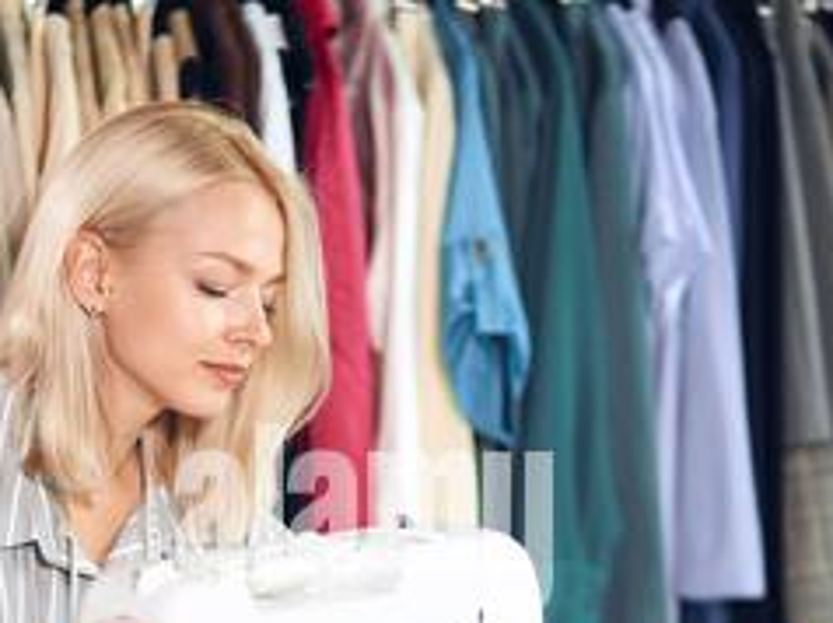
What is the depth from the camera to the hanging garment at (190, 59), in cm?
268.9
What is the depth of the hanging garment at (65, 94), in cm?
259.8
